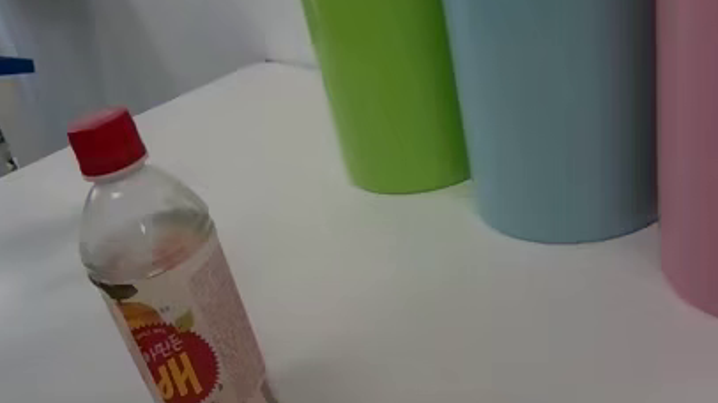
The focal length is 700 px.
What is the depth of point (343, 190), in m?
0.658
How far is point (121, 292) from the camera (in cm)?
32.8
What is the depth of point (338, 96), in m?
0.602
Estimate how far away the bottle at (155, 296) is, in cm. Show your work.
Physical size ≈ 6.2 cm
Edge pixels: (111, 313), (229, 269)
Size in pixels = √((229 - 111)² + (313 - 269)²) = 126 px
Distance = focal length · physical size / size in pixels = 700 · 6.2 / 126 = 34.4 cm
